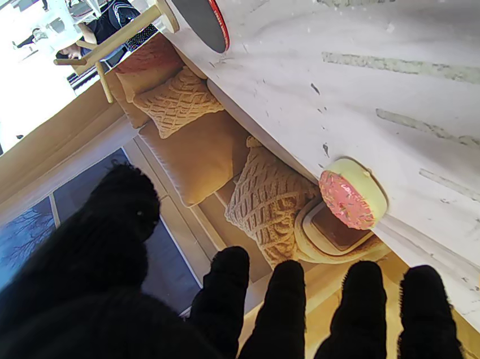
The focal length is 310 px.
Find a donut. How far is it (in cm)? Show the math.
Location: (351, 193)
Opposite edges: (326, 167), (378, 219)
Apparent span = √((378 − 326)² + (219 − 167)²) = 74 px
Actual span ≈ 7.4 cm
Depth = focal length × actual span / apparent span = 310 × 7.4 / 74 = 31.0 cm
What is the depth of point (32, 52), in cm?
348.4
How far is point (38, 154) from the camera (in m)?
0.873
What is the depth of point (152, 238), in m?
0.621
